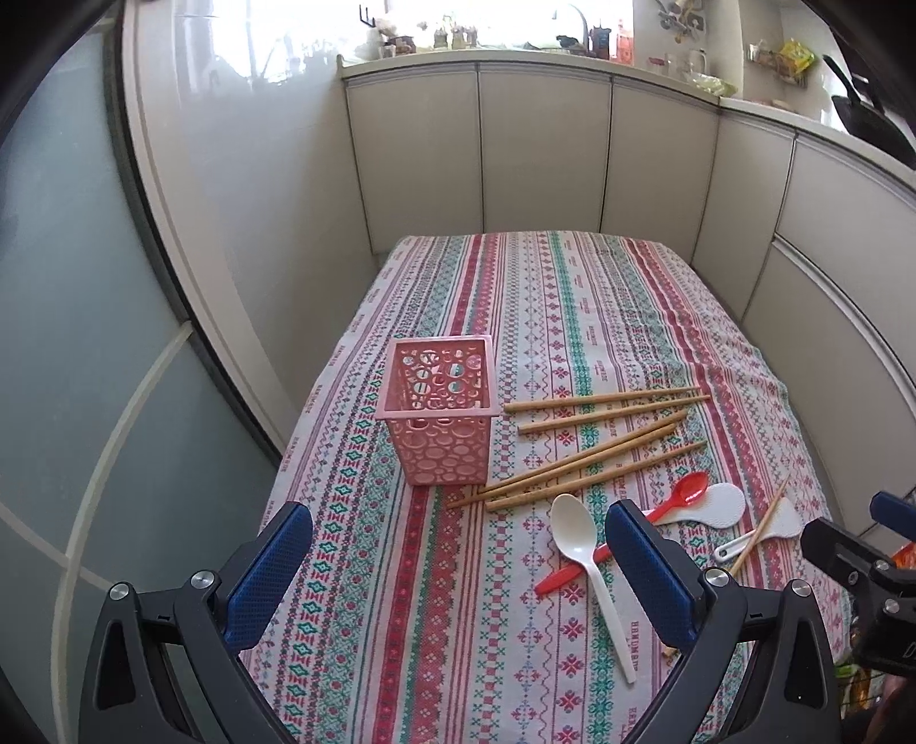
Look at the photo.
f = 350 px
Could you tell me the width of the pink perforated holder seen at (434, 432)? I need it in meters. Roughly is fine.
Something like 0.08 meters.
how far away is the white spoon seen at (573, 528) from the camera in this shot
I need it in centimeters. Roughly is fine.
25 centimeters from the camera.
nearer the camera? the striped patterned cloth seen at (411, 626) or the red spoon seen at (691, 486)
That would be the striped patterned cloth.
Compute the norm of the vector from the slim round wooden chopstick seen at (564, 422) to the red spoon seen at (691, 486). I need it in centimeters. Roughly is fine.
Just about 14 centimeters.
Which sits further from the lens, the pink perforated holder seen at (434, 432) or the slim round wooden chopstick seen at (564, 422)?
The slim round wooden chopstick is the farther one.
